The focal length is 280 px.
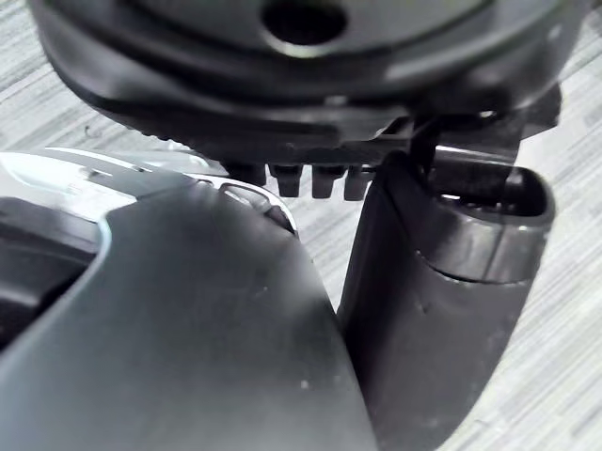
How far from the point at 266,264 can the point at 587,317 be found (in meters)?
1.069

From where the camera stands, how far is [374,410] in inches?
2.45

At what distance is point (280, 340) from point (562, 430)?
1.184 m

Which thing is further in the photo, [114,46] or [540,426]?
[540,426]

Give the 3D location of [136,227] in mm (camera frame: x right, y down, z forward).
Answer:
(-42, -3, 67)

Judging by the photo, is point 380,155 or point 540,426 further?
point 540,426

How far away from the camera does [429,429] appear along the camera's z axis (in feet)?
0.205

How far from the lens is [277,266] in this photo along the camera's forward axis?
0.080m

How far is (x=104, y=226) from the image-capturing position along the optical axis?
0.064m

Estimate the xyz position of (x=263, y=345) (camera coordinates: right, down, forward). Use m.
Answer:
(-0.010, 0.022, 0.059)

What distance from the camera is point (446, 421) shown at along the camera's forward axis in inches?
2.39

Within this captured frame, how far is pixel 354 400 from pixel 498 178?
2.15 inches

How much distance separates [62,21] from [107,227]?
0.039m

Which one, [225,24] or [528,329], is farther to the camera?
[528,329]

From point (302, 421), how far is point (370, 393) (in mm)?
17

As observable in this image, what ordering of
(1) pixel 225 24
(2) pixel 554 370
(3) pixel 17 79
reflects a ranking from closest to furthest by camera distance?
(1) pixel 225 24, (3) pixel 17 79, (2) pixel 554 370

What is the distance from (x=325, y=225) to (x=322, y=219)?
1.8 cm

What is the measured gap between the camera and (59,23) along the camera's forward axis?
0.040 meters

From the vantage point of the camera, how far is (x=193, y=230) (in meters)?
0.074

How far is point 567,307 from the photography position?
766 millimetres

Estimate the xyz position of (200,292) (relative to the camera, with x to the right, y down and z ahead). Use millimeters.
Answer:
(-24, 11, 61)

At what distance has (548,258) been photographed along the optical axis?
0.742 meters

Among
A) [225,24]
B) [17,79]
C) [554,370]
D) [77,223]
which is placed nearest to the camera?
[225,24]
